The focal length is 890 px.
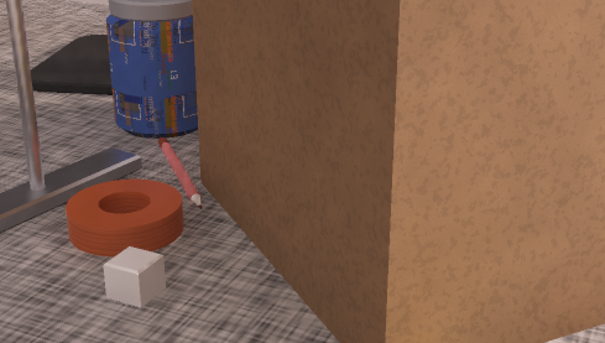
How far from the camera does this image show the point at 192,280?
503 millimetres

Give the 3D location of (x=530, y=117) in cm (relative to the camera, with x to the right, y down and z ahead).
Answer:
(10.0, -2.4, 38.7)

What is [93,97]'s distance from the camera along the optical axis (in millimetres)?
797

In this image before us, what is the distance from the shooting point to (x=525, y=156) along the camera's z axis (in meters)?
0.394

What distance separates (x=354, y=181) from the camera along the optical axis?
40.0 centimetres

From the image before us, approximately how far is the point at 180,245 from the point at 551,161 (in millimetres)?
239

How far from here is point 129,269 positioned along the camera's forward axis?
1.542 feet

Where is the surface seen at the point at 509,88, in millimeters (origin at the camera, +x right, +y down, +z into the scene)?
(88, -35, 376)

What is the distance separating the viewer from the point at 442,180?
378 mm

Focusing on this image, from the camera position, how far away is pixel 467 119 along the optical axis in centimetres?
37.2

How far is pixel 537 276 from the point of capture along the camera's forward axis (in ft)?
1.398
